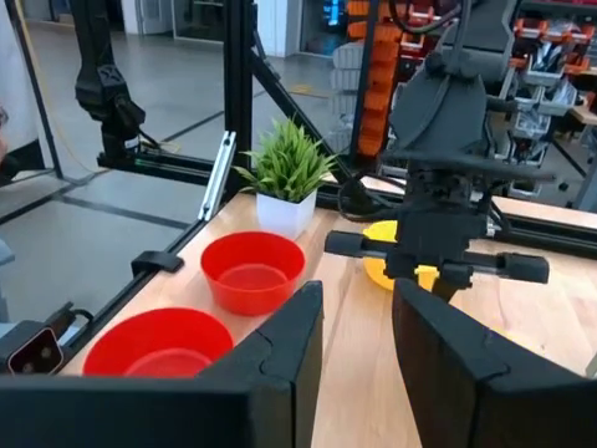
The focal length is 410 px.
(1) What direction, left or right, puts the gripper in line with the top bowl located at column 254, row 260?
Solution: left
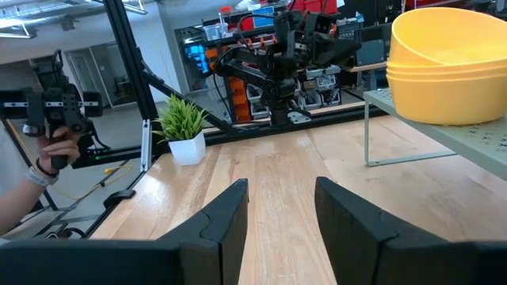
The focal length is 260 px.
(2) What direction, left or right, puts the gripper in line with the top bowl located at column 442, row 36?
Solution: right
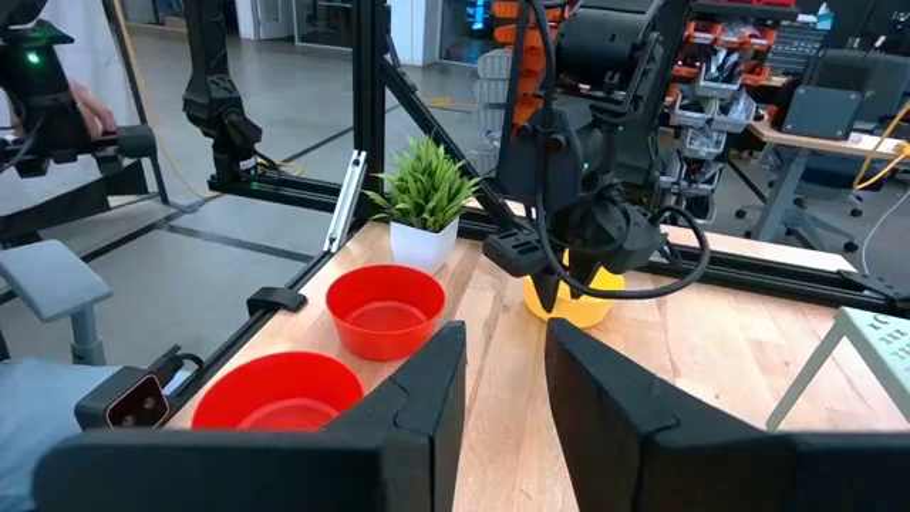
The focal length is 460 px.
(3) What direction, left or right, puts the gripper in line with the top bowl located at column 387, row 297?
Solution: left
